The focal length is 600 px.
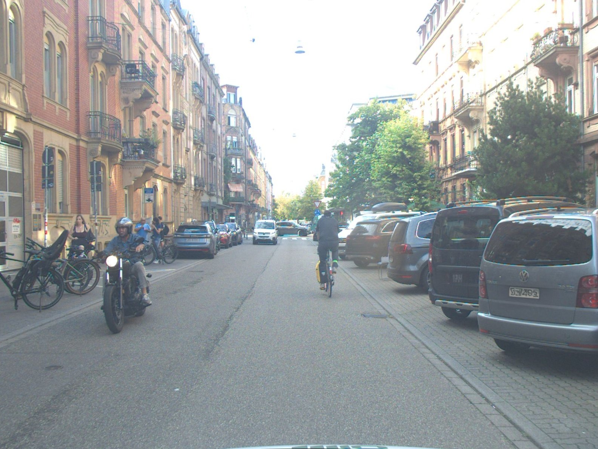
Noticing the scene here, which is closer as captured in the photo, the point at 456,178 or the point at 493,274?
the point at 493,274

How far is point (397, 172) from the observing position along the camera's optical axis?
43.3m

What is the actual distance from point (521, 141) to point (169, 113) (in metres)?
24.3

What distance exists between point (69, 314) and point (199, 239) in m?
15.8

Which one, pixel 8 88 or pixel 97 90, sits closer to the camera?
pixel 8 88

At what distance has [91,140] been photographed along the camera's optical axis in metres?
23.2

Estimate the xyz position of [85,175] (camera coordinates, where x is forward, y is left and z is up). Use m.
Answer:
(22.80, 8.04, 1.75)

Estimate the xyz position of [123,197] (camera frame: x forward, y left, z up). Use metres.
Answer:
(28.04, 8.11, 1.19)

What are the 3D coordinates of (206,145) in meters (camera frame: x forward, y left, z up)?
(56.09, 8.60, 6.99)

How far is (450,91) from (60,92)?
103ft

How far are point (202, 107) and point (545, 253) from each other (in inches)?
1909

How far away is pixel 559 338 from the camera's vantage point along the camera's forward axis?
5929 mm

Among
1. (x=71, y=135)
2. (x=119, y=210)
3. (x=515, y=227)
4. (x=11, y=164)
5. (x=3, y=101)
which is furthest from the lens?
(x=119, y=210)

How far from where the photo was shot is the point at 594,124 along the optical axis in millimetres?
23820

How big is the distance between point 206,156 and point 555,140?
37.8m

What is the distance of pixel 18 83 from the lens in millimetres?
17550

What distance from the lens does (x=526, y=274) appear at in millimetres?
6268

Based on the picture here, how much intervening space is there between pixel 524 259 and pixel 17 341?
6.35 metres

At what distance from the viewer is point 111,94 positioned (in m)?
26.3

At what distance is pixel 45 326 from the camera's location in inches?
409

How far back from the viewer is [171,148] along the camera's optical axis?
39987 millimetres

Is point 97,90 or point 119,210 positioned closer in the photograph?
point 97,90

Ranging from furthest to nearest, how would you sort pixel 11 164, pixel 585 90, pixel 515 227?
pixel 585 90, pixel 11 164, pixel 515 227
